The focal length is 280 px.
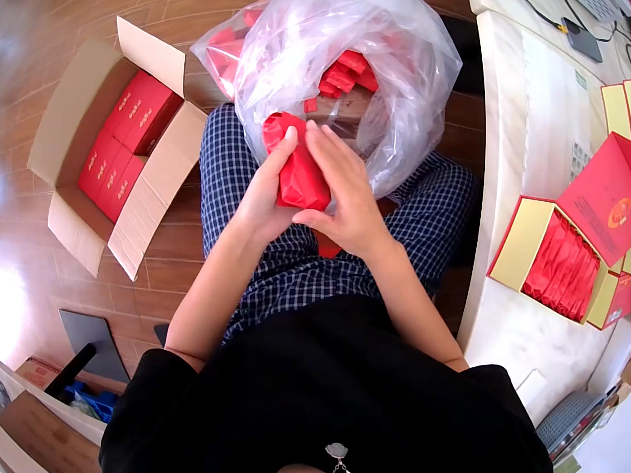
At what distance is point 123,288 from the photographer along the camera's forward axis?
0.970 metres

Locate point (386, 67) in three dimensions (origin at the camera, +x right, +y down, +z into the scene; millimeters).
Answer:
(128, -310, 428)

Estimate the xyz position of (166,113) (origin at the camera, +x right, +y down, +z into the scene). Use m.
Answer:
(-0.514, -0.413, 0.776)

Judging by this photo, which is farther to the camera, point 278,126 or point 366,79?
point 366,79

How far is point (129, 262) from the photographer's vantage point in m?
0.678

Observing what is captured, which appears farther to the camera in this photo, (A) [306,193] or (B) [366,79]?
(B) [366,79]

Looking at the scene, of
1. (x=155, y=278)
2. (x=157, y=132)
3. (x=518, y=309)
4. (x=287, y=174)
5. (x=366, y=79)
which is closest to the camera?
(x=287, y=174)

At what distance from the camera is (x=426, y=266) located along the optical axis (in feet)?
1.582

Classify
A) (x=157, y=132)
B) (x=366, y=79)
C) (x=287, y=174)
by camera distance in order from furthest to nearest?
(x=157, y=132) → (x=366, y=79) → (x=287, y=174)

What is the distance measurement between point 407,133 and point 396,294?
267mm

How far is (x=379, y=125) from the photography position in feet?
1.668

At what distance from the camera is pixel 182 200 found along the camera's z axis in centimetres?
102.9

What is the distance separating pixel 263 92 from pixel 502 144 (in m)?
0.329

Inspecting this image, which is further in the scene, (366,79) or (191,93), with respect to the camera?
(191,93)

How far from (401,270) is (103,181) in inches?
40.19

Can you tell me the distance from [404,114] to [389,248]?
0.804 ft

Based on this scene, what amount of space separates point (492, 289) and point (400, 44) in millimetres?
426

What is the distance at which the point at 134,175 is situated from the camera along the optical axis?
2.611 ft

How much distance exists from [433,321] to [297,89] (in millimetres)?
370

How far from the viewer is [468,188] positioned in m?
0.506

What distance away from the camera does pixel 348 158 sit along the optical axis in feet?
0.956

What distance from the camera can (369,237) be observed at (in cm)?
29.9

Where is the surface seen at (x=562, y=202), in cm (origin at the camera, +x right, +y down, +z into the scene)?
(28.8, -3.7, 22.5)
